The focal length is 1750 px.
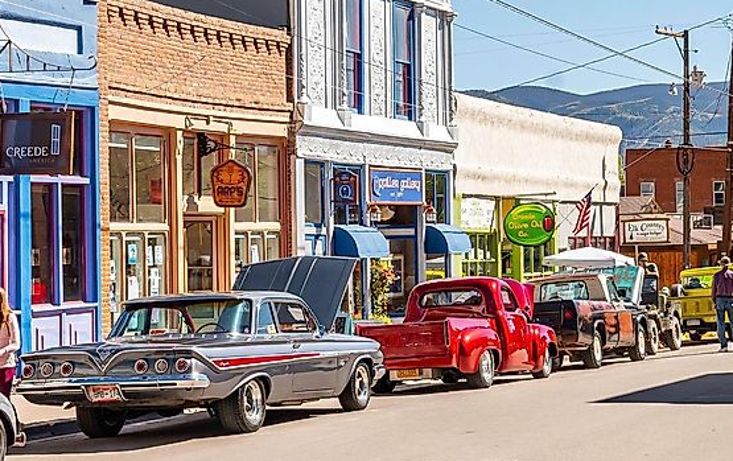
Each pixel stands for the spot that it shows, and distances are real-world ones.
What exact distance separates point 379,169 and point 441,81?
481 centimetres

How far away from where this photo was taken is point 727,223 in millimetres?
50740

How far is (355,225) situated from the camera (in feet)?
118

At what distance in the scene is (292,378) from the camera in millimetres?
19804

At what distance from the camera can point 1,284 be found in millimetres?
25657

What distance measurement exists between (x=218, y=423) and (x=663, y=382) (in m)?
8.91

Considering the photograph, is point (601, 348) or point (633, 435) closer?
point (633, 435)

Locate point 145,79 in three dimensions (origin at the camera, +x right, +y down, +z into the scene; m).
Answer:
(-3.65, -2.49, 29.20)

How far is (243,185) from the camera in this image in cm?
3007

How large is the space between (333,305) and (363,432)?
5.53m

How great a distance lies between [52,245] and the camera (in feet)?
87.9

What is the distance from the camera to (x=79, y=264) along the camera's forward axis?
2756 centimetres

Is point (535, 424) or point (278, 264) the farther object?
point (278, 264)

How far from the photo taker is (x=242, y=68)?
105 ft

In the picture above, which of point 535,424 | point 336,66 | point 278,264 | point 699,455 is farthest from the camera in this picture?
point 336,66

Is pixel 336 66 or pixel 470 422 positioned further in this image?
pixel 336 66

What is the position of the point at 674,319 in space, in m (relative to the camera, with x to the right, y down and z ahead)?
(6.83, 1.96, 38.65)

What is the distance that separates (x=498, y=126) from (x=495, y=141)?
0.48 metres

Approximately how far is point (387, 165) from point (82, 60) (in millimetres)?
11577

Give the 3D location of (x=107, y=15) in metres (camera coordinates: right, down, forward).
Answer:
(-4.15, -3.45, 28.34)

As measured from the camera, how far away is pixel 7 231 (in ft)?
84.4

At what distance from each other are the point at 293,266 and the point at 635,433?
309 inches

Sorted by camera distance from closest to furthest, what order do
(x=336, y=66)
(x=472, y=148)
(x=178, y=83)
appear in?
(x=178, y=83)
(x=336, y=66)
(x=472, y=148)
